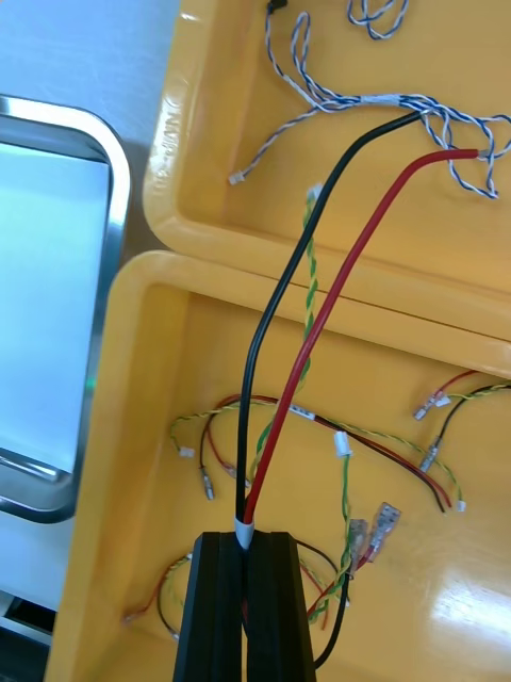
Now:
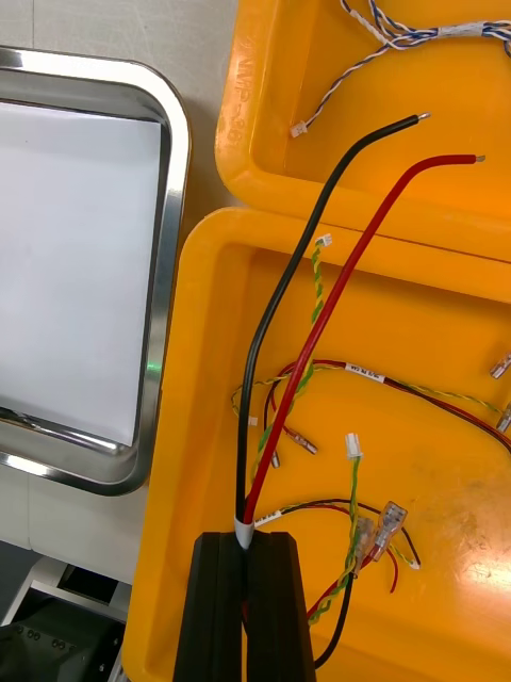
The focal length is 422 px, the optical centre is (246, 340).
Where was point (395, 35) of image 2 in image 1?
[324, 99]
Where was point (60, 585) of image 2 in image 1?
[7, 615]
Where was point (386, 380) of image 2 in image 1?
[317, 418]
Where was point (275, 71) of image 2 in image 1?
[201, 129]
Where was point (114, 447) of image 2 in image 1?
[54, 473]
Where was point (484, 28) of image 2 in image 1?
[401, 99]
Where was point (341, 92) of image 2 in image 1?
[275, 146]
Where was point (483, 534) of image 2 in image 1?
[409, 572]
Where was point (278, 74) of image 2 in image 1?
[207, 130]
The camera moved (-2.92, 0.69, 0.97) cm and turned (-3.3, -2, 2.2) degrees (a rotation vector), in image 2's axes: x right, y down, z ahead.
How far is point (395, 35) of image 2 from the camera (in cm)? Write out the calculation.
Same point in image 1: (324, 99)
Lens distortion: small
Without the rotation = (324, 99) rotated by (3.3, 2, -2.2) degrees = (332, 61)
Parallax in x = 332 − 395 = -63 px
Pixels from centre = 332 − 246 = 86 px
Depth = (focal length × move right − pixels from centre × move ahead) / parallax = (422 × (-2.92) − 86 × 0.97) / (-63) = (-1232.24 − 83.42) / (-63) = -1315.66 / (-63) = 20.9 cm
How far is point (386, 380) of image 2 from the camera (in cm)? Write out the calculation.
Same point in image 1: (317, 418)
Lens distortion: small
Without the rotation = (317, 418) rotated by (3.3, 2, -2.2) degrees = (334, 390)
Parallax in x = 334 − 386 = -52 px
Pixels from centre = 334 − 246 = 88 px
Depth = (focal length × move right − pixels from centre × move ahead) / parallax = (422 × (-2.92) − 88 × 0.97) / (-52) = (-1232.24 − 85.36) / (-52) = -1317.6 / (-52) = 25.3 cm
